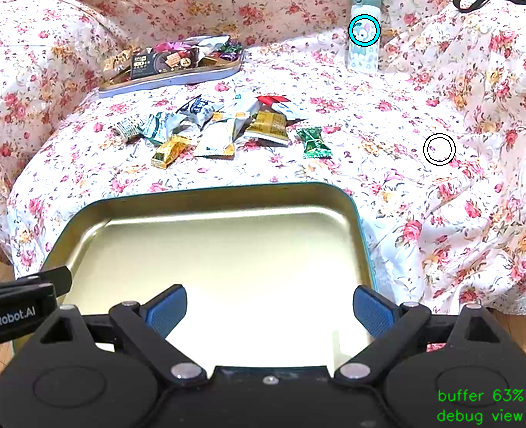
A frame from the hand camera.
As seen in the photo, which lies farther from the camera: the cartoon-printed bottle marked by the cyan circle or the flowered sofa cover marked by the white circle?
The cartoon-printed bottle.
